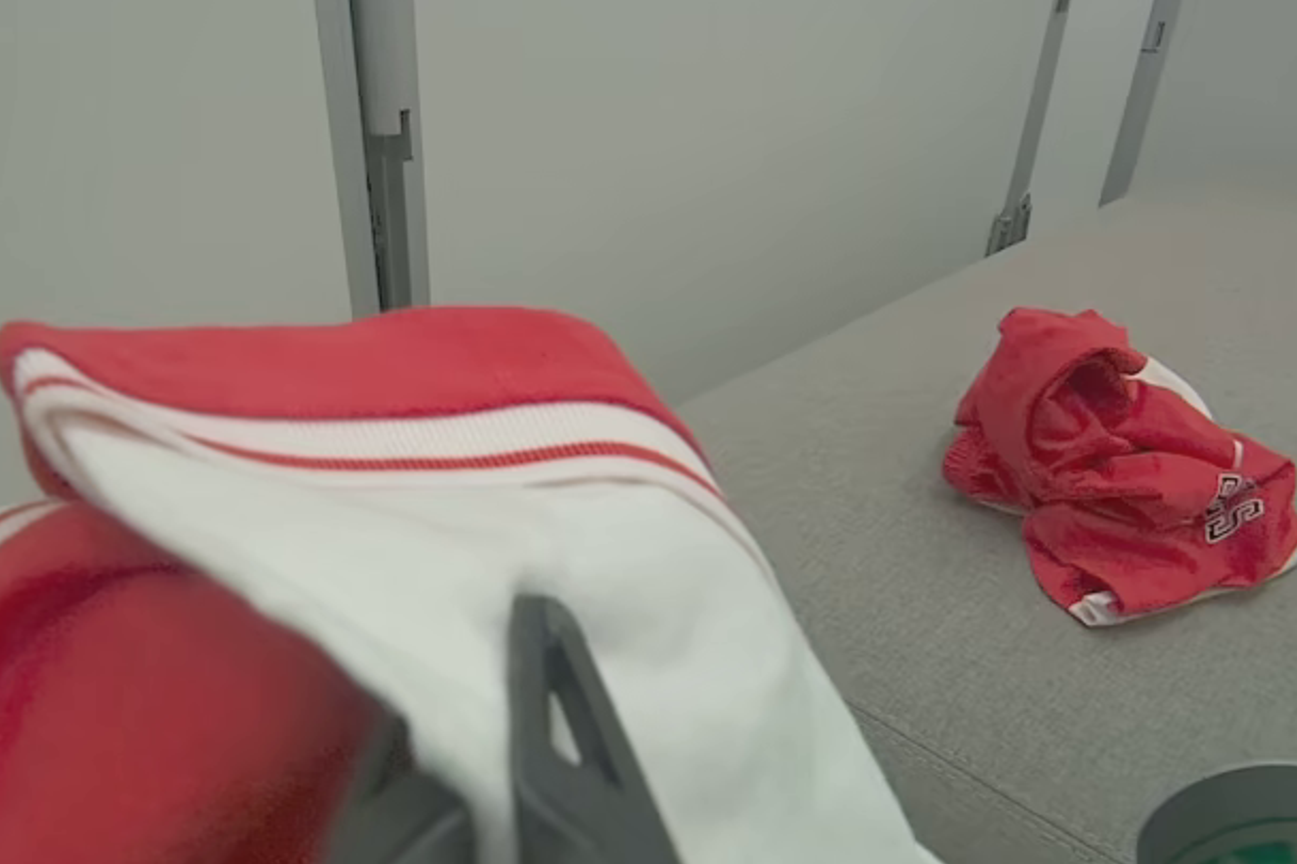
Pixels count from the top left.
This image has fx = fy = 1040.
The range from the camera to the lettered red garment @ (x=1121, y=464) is 18.3 inches.
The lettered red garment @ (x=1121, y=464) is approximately 5.9 inches in width.
